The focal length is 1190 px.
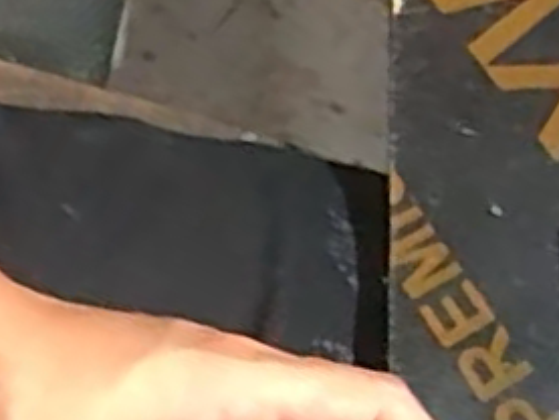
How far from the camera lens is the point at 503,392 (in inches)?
14.51

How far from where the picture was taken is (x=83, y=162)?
16.72 inches

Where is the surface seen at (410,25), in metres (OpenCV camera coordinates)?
(0.047, -0.067, 0.427)

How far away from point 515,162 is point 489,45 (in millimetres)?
47

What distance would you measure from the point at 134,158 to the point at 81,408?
13.9cm

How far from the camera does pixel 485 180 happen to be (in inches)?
15.71

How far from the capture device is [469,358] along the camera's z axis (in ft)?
1.229

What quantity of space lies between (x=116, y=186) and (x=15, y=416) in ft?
0.392

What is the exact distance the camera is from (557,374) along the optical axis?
14.49 inches

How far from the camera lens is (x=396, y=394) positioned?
0.327 m

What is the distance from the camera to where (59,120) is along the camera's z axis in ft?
1.443

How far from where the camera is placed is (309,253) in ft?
1.361

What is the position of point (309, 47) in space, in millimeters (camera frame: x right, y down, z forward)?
(33, -178, 1297)

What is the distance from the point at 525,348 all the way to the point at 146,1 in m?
1.026

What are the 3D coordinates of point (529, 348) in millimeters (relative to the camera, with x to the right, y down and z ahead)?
(79, 44, 374)

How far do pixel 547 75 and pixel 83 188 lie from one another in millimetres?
167

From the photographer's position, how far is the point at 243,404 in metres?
0.324

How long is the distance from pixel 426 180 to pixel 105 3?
0.479 m
